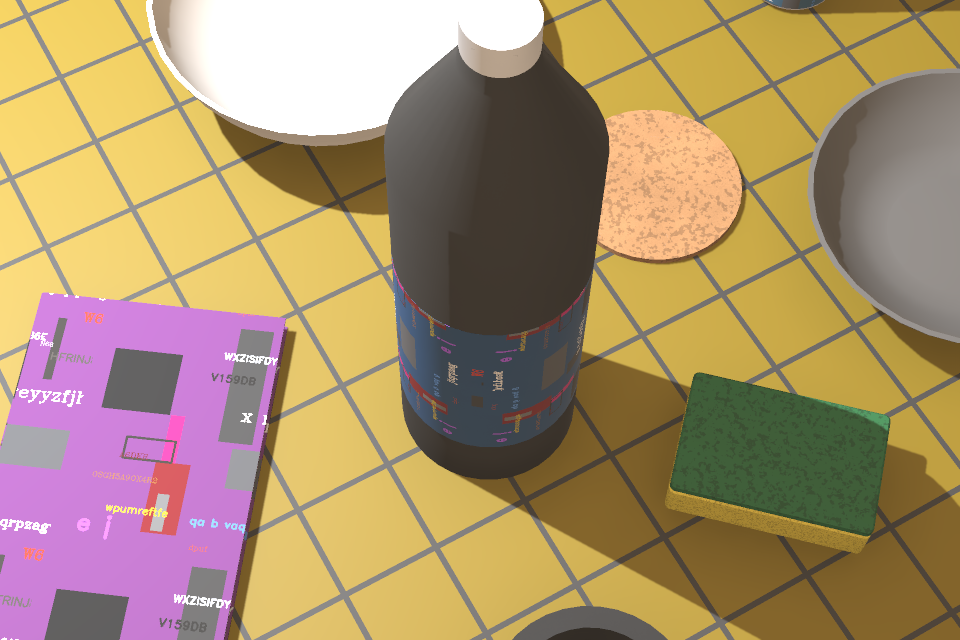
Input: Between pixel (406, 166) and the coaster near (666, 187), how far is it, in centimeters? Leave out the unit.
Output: 30.8
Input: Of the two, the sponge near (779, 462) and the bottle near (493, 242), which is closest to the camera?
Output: bottle
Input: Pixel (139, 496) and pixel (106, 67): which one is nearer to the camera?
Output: pixel (139, 496)
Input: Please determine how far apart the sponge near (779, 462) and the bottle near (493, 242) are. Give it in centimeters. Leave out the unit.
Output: 24.6
